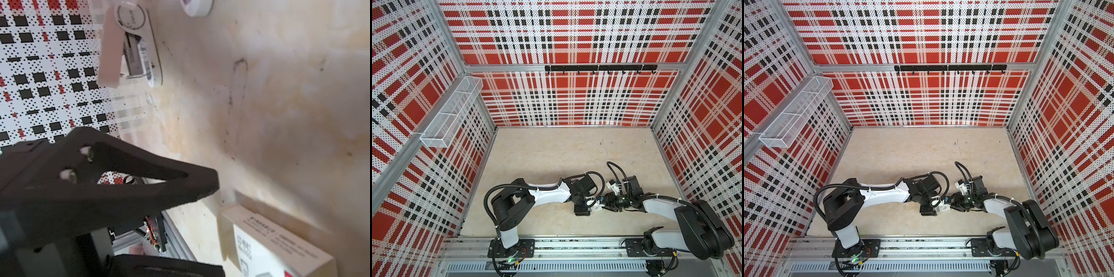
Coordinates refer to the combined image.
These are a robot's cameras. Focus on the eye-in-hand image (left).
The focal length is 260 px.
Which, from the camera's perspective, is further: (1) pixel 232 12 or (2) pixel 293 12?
(1) pixel 232 12

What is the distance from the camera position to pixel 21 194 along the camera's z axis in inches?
4.22

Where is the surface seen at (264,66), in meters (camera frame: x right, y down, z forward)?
(0.033, -0.027, 0.103)

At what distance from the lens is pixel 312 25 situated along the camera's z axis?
0.246ft

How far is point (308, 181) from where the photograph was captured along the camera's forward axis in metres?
0.091

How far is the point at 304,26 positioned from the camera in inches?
3.07

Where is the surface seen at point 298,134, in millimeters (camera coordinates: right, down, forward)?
(43, -2, 91)

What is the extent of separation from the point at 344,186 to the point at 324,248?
0.030 meters

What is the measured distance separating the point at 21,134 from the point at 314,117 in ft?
2.520

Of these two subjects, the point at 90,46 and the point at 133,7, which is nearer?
the point at 133,7

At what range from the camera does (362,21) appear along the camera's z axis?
59 mm

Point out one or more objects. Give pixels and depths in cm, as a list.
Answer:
- pink stapler [113,47]: 23.7 cm

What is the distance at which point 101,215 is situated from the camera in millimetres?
113

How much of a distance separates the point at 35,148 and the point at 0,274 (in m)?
0.054

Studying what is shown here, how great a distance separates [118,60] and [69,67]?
544 millimetres

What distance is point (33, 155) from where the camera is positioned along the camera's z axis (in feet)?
0.457

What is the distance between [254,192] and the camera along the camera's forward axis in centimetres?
13.3

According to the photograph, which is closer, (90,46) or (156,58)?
(156,58)
